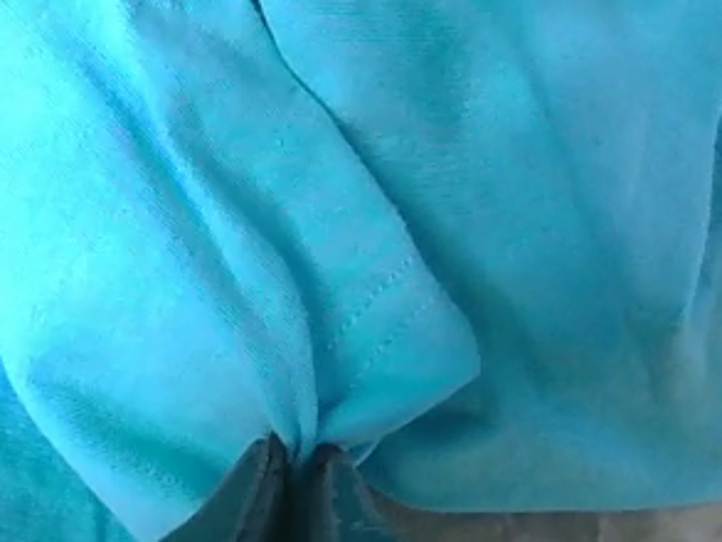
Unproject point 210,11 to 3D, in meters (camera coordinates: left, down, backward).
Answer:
(0.021, -0.035, -0.134)

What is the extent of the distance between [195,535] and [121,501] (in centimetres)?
5.3

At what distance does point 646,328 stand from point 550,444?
0.082ft

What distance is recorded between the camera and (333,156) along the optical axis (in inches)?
5.60

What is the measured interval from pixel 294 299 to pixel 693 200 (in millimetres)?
66

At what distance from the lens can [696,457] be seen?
16.9 centimetres

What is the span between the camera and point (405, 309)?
146 millimetres

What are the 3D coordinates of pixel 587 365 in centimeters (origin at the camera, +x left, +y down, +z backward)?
(-3.8, 1.6, -16.2)

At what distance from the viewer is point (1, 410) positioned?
158 mm

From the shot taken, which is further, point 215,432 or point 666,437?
point 666,437

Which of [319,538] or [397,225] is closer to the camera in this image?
[319,538]

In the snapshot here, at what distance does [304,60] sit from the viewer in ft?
0.455

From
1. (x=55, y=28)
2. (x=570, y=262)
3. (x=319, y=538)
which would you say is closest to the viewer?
(x=319, y=538)

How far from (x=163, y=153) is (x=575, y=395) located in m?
0.079

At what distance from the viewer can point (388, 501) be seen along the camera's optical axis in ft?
0.579

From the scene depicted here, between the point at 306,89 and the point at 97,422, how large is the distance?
0.059 meters

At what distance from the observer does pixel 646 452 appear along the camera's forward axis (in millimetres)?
167

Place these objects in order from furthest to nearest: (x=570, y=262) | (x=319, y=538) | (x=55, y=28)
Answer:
(x=570, y=262) → (x=55, y=28) → (x=319, y=538)

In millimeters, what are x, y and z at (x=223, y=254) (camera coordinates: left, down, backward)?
(20, -2, -140)

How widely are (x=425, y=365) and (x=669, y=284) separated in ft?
0.145

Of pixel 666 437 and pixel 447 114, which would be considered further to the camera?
pixel 666 437

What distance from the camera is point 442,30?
0.142m

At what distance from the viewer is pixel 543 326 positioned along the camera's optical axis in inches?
6.26
